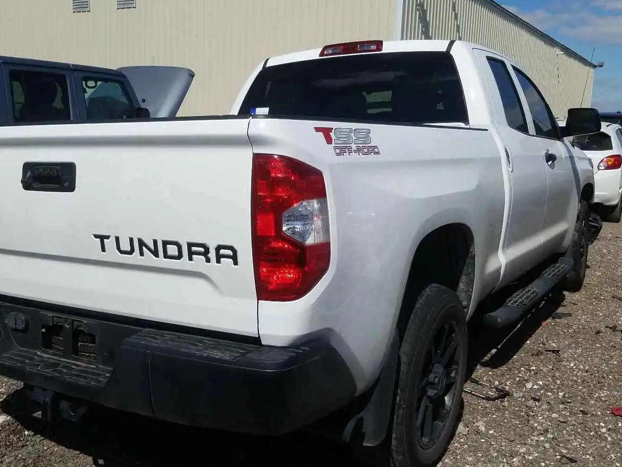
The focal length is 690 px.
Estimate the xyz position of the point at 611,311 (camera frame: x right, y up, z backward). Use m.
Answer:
(2.55, -0.66, -6.05)

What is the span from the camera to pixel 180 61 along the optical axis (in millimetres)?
16573

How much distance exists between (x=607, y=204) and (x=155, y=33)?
36.1 ft

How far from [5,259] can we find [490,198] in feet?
7.55

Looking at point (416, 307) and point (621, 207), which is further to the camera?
point (621, 207)

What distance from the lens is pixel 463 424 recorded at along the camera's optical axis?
3.71m

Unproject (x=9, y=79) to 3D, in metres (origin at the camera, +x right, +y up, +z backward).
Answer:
(-2.77, 1.41, -6.24)

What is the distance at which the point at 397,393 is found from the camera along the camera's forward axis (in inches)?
108

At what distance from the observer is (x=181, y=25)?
1635 centimetres

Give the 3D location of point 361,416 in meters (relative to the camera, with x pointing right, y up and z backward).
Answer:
(0.19, -0.70, -2.64)

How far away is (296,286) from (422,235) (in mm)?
757

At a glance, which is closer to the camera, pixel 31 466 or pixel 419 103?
pixel 31 466

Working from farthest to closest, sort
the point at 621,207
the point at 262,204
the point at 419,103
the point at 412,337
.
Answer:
the point at 621,207, the point at 419,103, the point at 412,337, the point at 262,204

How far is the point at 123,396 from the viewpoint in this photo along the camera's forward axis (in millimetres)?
2324

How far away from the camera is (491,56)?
4361mm

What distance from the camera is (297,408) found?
2178 millimetres

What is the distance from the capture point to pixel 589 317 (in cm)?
585

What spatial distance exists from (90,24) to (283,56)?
1499cm

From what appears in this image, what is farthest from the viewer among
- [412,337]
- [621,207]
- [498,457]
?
[621,207]

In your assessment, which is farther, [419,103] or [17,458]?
[419,103]

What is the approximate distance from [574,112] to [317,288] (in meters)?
3.57

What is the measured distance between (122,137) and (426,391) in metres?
1.69

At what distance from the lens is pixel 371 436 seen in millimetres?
2647
